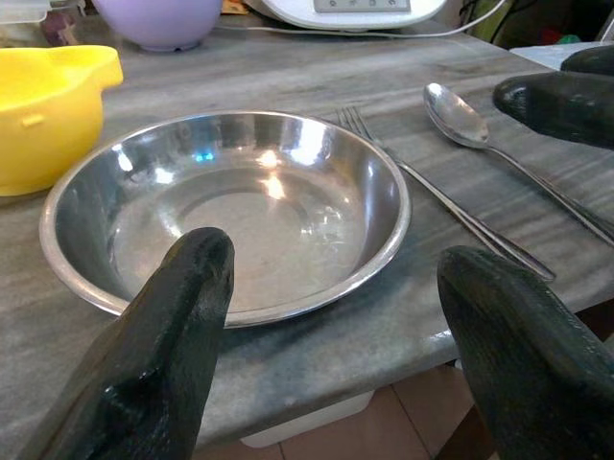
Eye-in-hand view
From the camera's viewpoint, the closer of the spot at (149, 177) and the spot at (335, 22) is the spot at (149, 177).
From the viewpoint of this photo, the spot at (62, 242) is 15.3 cm away.
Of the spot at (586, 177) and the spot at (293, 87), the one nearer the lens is the spot at (586, 177).
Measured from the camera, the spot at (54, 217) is 16.1 cm away.
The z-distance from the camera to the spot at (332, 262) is 18.5 cm.
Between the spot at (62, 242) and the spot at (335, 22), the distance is 40.7 cm.
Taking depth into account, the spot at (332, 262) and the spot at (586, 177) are 19.4 cm apart.
